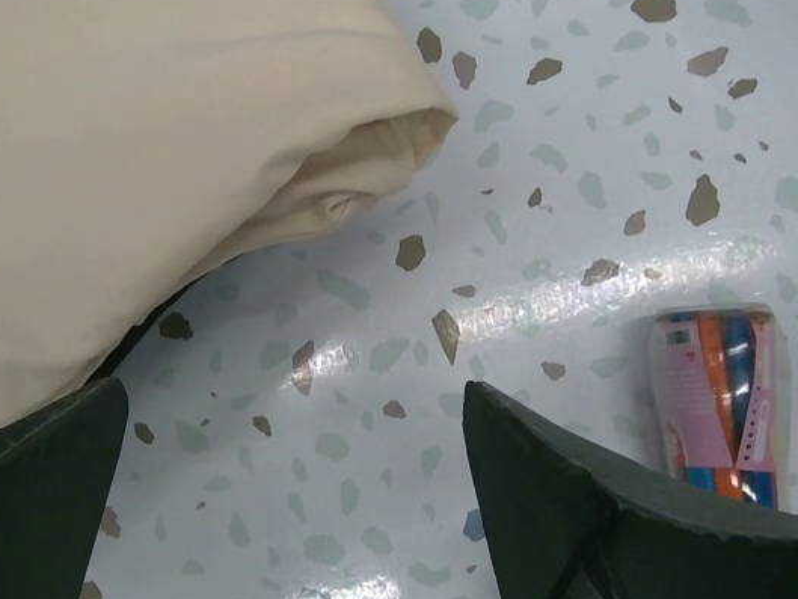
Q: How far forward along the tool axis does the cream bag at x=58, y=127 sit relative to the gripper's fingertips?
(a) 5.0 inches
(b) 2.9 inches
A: (b) 2.9 inches
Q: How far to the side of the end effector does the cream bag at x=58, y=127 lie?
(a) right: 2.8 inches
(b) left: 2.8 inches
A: (b) left: 2.8 inches
